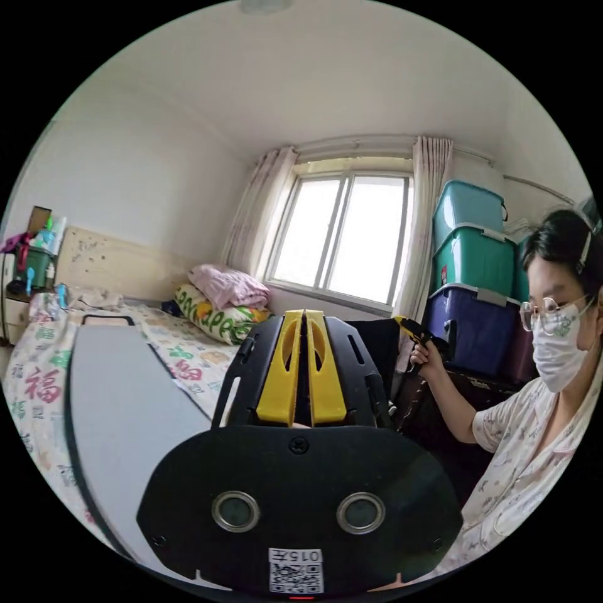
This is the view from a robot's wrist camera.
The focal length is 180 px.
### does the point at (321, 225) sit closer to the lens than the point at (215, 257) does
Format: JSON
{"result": true}

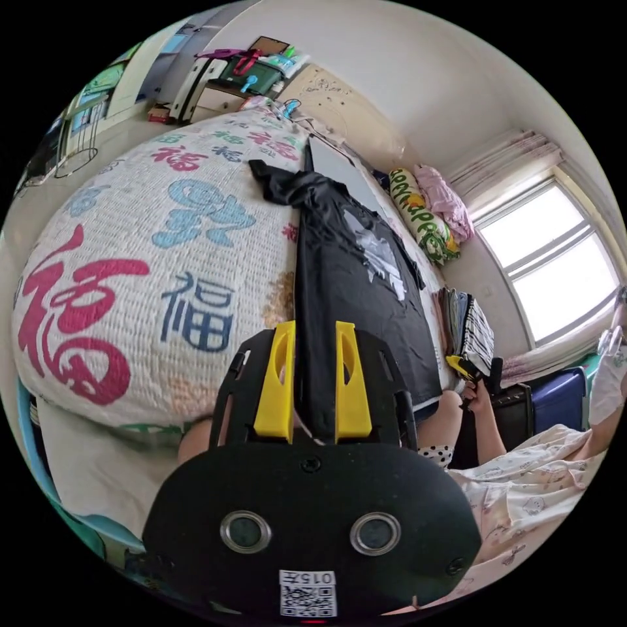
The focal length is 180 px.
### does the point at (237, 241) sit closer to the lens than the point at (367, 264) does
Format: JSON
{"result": true}

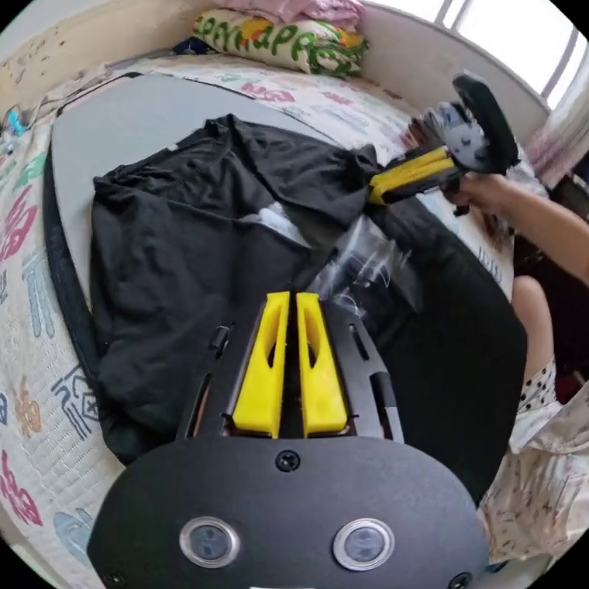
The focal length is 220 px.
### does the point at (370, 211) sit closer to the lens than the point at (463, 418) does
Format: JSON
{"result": false}

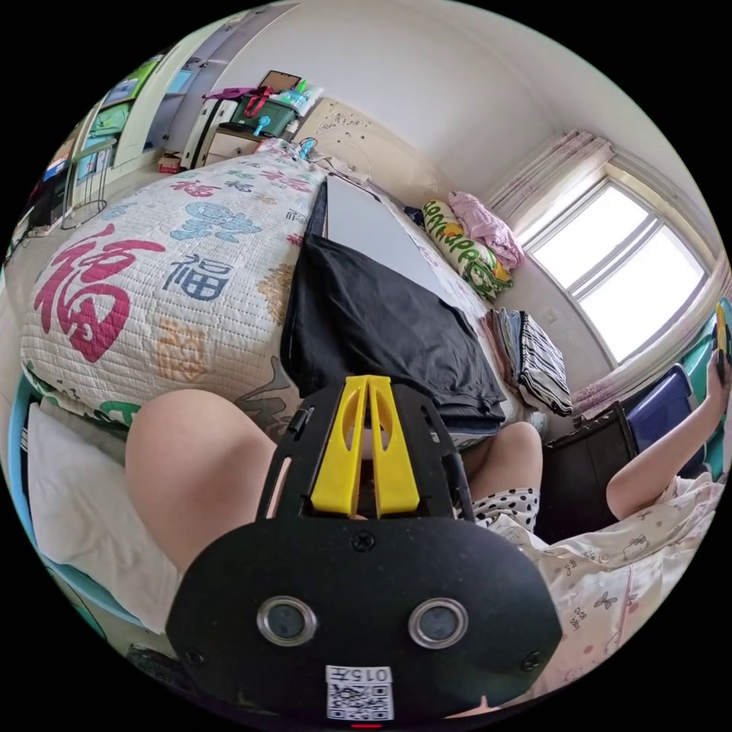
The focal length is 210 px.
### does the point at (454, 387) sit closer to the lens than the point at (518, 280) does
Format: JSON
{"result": true}

